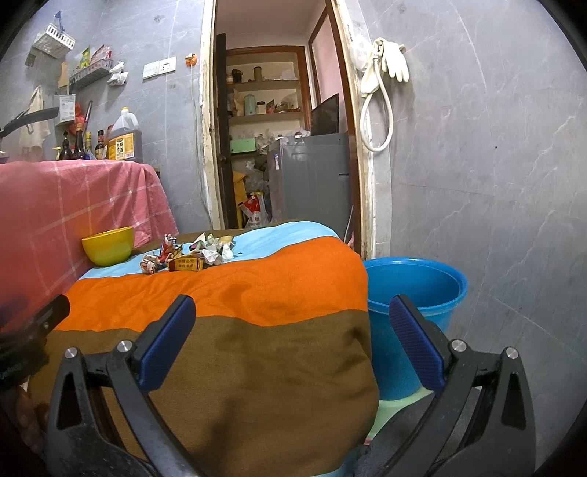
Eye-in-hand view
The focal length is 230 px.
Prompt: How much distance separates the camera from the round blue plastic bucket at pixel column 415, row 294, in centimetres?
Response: Close to 50.0 centimetres.

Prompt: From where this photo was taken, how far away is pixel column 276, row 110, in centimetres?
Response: It's roughly 206.5 centimetres from the lens.

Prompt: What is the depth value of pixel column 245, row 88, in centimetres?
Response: 194.7 centimetres, roughly.

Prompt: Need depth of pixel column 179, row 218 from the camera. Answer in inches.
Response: That's 35.7 inches.

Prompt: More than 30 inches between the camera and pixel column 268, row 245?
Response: No.

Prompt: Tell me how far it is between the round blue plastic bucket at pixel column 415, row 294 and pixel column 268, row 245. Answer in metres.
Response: Best guess: 0.397 metres.

